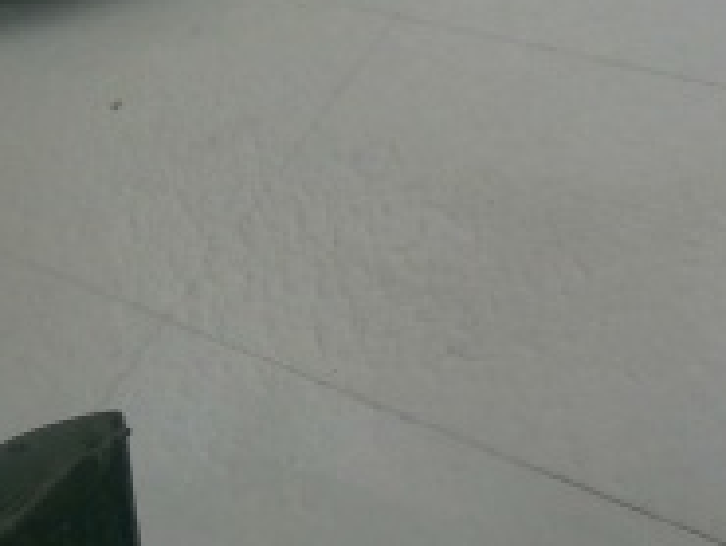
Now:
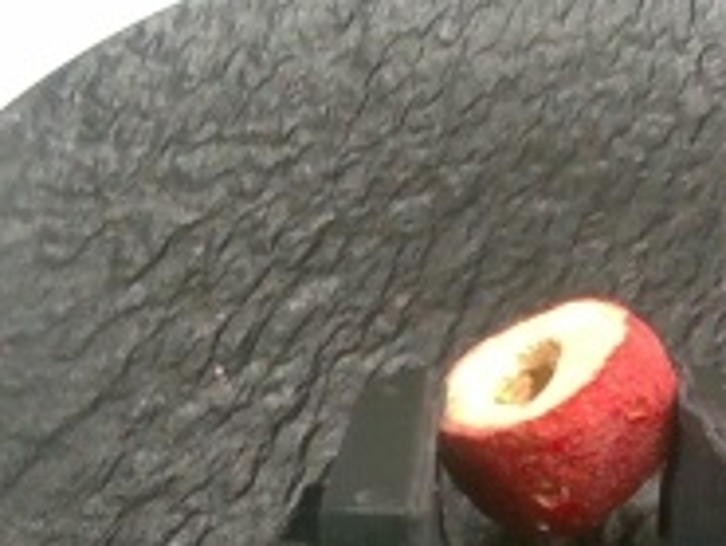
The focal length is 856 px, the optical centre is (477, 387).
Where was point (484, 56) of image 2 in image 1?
out of view
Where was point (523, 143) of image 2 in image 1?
out of view
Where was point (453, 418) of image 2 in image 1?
out of view
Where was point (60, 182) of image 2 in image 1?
out of view
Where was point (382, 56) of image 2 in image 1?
out of view
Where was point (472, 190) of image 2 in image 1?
out of view
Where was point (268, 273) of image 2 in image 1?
out of view
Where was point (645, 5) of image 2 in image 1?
out of view
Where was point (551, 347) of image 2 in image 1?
out of view
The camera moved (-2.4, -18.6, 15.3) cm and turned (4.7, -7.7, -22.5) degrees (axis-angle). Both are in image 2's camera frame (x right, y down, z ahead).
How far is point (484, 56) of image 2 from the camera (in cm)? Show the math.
Same point in image 1: out of view, so can't triangulate
Depth by eye ≈ 17.4 cm
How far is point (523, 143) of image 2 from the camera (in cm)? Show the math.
Same point in image 1: out of view, so can't triangulate
Depth by eye ≈ 16.2 cm
